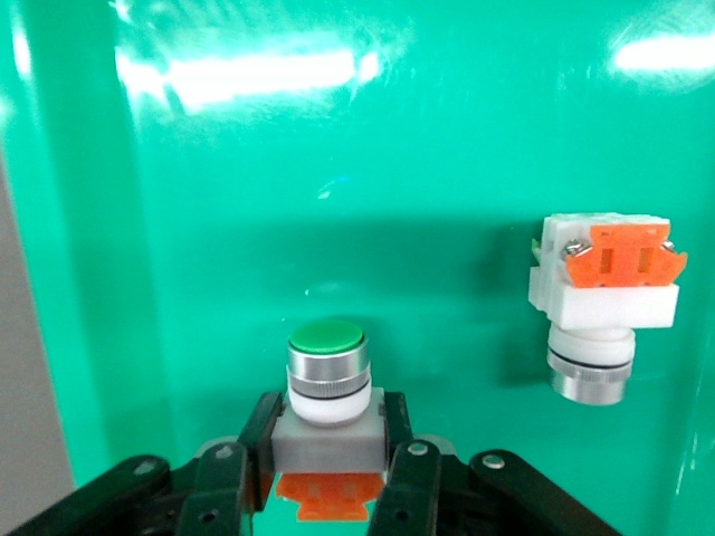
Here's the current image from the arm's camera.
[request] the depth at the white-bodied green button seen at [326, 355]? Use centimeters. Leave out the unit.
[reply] 13.2
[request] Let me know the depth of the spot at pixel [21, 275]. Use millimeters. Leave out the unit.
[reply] 162
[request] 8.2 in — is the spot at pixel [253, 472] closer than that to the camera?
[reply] yes
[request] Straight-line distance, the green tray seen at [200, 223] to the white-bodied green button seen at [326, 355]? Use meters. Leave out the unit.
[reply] 0.069
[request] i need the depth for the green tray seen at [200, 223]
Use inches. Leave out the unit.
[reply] 6.2
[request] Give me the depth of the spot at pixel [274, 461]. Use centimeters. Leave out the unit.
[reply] 13.8
